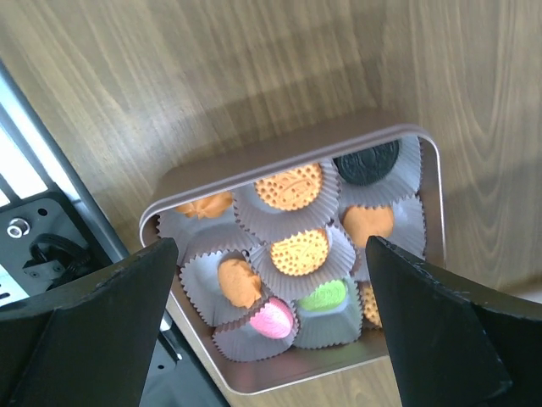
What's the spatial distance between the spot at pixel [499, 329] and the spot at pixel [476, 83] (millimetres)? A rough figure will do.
224 millimetres

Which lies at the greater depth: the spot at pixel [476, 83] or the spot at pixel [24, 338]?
the spot at pixel [476, 83]

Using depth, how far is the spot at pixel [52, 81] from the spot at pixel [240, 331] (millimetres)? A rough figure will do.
234 millimetres

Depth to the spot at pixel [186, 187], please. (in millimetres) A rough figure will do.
196 millimetres

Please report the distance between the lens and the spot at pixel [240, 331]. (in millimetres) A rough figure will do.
289 millimetres

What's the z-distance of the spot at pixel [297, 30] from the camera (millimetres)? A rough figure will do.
205 millimetres

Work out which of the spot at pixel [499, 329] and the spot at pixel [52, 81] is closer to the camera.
the spot at pixel [499, 329]

